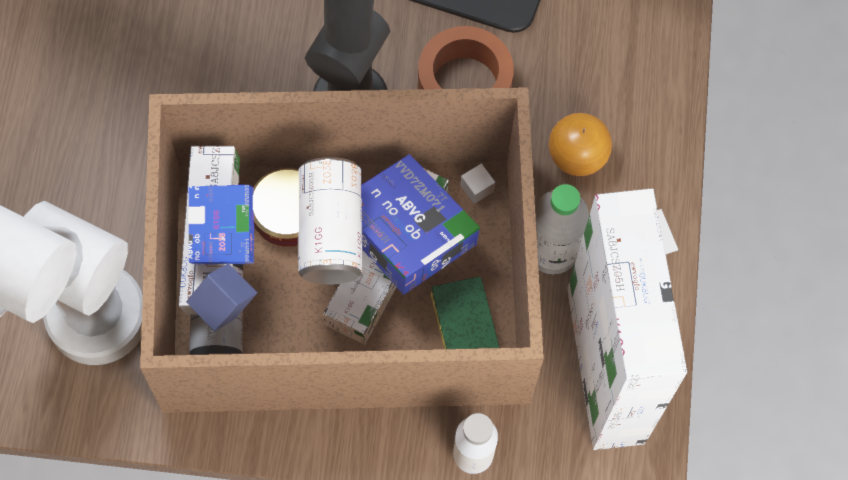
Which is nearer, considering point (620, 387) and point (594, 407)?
point (620, 387)

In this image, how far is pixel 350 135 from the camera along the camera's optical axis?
72.23 inches

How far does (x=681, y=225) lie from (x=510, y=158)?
21.2cm

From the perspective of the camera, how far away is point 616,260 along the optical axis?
158.0 centimetres

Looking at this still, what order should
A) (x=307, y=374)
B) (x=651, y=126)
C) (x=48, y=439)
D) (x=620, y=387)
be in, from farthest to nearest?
1. (x=651, y=126)
2. (x=48, y=439)
3. (x=307, y=374)
4. (x=620, y=387)

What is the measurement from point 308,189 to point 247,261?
98 millimetres

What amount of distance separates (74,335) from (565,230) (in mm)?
541

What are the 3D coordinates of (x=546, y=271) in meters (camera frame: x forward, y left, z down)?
(1.864, -0.137, 0.035)

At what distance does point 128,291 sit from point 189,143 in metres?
0.177

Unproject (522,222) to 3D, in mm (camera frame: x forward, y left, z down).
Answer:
(1725, -102, -18)

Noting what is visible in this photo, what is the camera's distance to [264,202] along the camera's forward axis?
1.853m

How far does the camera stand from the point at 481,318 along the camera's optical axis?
1819 mm

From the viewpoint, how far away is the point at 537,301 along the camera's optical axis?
1.678 m

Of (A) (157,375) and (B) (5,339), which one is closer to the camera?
(A) (157,375)

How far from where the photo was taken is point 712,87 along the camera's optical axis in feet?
9.204

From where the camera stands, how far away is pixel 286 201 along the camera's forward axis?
6.082ft

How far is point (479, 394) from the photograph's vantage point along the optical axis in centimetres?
177.2
